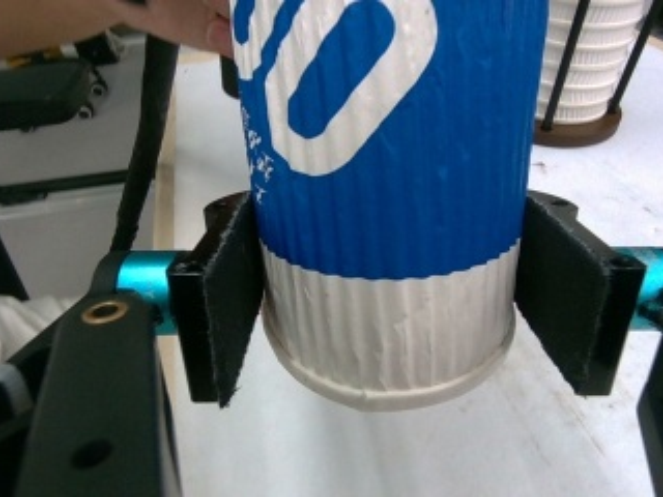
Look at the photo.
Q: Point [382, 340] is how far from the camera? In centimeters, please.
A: Looks like 8 centimeters.
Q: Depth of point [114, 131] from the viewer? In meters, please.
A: Close to 1.76 meters.
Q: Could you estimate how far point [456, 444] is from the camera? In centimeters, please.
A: Somewhere near 18 centimeters.
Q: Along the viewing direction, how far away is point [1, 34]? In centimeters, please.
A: Point [1, 34] sits about 29 centimeters away.
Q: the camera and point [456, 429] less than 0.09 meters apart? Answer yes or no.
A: no
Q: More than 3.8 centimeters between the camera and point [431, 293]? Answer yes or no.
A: yes
